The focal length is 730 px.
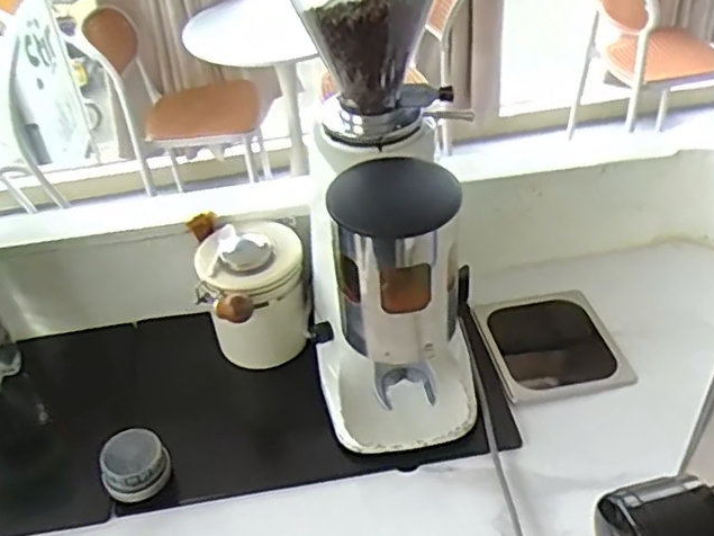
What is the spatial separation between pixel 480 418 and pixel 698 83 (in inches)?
77.99

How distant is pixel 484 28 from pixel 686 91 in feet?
2.297

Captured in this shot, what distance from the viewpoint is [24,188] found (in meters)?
2.195

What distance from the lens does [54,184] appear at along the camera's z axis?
230.9cm

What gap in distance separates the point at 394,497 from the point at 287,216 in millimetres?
353

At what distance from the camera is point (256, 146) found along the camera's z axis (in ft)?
7.869

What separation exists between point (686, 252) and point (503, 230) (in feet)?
0.889

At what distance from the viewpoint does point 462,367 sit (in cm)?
83.1

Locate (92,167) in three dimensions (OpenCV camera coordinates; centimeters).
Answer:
(-85.1, -32.4, 235.6)

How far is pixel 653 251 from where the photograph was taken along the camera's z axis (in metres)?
1.014

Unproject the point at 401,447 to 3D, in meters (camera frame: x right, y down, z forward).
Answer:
(0.049, 0.194, 0.787)

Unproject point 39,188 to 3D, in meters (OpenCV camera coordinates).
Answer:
(-0.972, -0.243, 2.243)

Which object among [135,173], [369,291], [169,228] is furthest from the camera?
[135,173]

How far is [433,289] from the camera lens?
0.670 m

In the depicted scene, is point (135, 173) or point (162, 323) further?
point (135, 173)

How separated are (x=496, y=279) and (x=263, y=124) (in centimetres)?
148.0

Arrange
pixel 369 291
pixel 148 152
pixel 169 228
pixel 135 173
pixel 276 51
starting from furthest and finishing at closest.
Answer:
pixel 135 173
pixel 148 152
pixel 276 51
pixel 169 228
pixel 369 291

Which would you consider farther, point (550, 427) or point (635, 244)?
point (635, 244)

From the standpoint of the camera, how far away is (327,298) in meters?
0.871

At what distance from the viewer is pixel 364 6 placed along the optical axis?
2.072ft

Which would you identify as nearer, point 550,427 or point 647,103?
point 550,427

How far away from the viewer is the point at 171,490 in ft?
2.635

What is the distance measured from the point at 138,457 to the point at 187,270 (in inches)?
10.20
